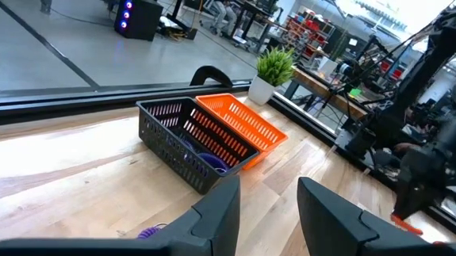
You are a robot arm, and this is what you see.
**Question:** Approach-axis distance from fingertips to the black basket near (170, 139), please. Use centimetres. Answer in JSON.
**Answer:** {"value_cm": 20.7}

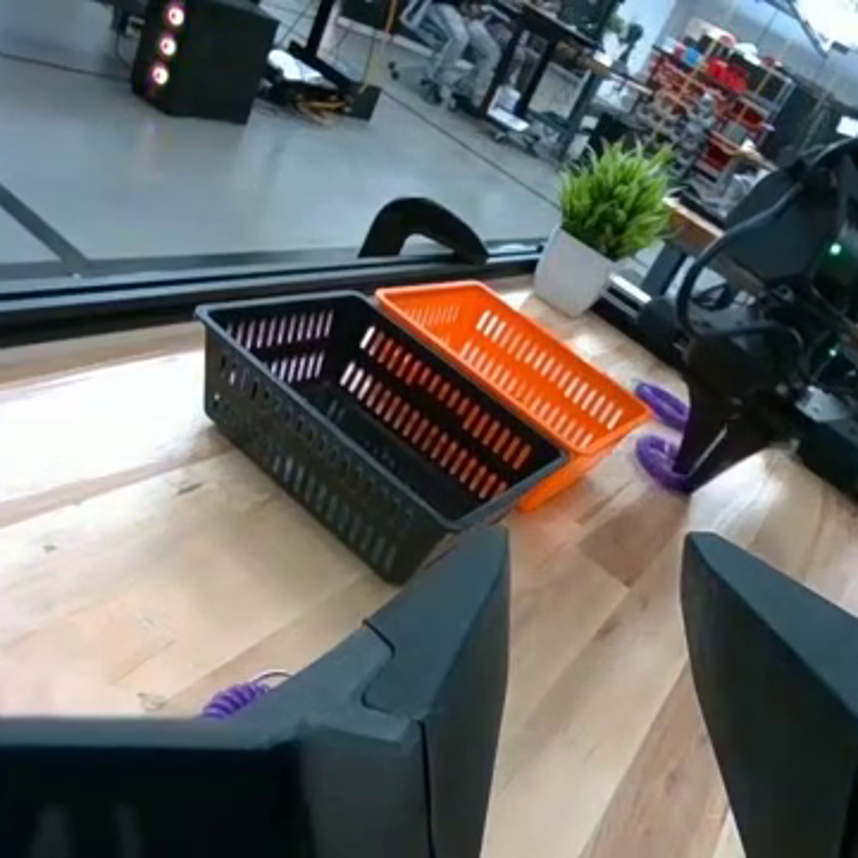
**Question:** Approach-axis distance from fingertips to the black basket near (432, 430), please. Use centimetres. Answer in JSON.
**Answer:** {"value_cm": 29.7}

